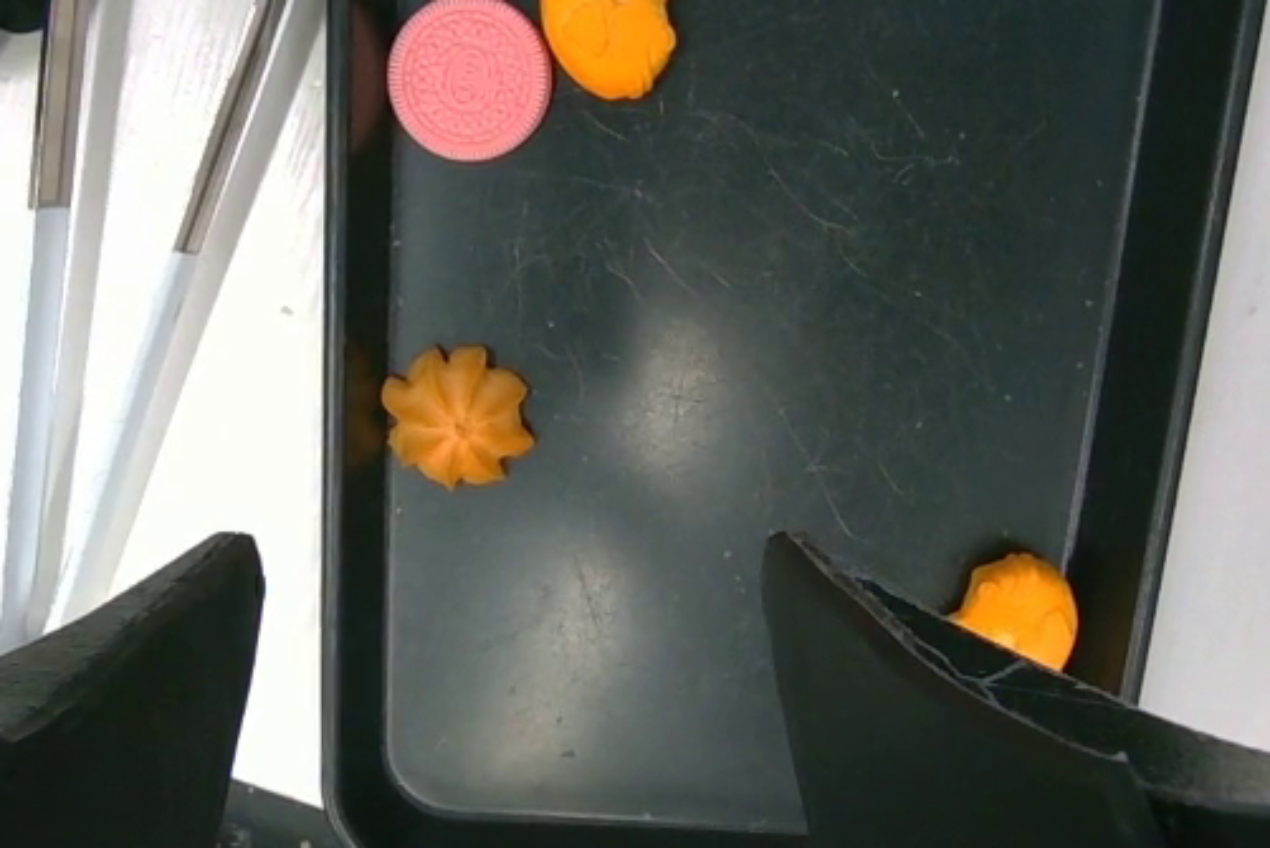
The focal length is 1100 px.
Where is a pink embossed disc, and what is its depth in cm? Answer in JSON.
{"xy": [469, 79], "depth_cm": 30.2}
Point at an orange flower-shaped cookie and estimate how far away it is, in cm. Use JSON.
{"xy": [456, 418], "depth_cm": 31.8}
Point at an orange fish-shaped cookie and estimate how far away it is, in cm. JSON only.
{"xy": [605, 8], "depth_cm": 28.7}
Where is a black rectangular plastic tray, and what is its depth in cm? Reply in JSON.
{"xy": [823, 274], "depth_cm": 31.8}
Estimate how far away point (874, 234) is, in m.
0.315
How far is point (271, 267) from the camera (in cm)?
32.0
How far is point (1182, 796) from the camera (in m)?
0.060
